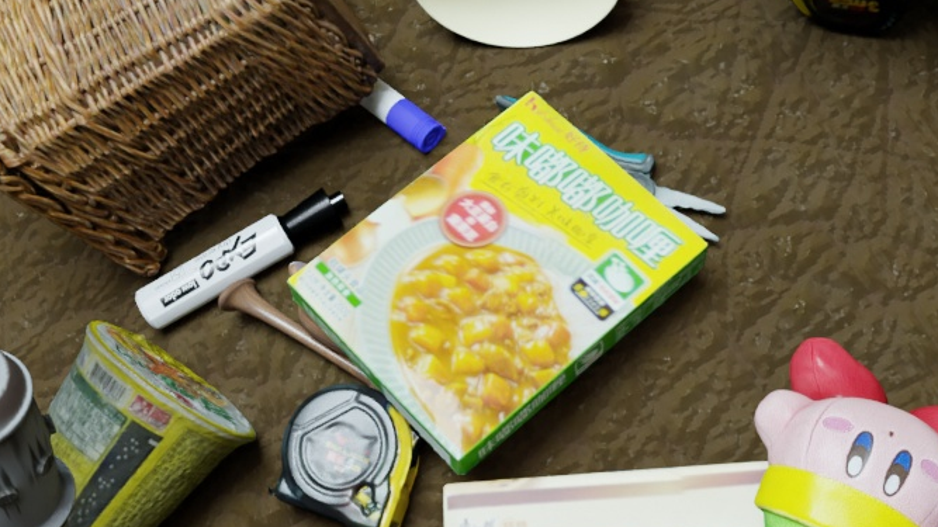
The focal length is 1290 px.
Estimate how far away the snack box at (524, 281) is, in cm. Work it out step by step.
Edge pixels: (376, 387), (627, 170)
Actual size parallel to the image plane ≈ 16.7 cm
Apparent size = sqrt((627 - 376)^2 + (387 - 170)^2) = 332 px
Depth = focal length * actual size / apparent size = 1290 * 16.7 / 332 = 64.9 cm
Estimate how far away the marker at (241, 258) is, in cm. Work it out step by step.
Edge pixels: (141, 314), (345, 198)
Actual size parallel to the image plane ≈ 13.0 cm
Apparent size = sqrt((345 - 141)^2 + (314 - 198)^2) = 235 px
Depth = focal length * actual size / apparent size = 1290 * 13.0 / 235 = 71.4 cm
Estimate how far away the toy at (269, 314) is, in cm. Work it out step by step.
Edge pixels: (217, 298), (368, 377)
Actual size parallel to the image plane ≈ 9.0 cm
Apparent size = sqrt((368 - 217)^2 + (377 - 298)^2) = 170 px
Depth = focal length * actual size / apparent size = 1290 * 9.0 / 170 = 68.3 cm
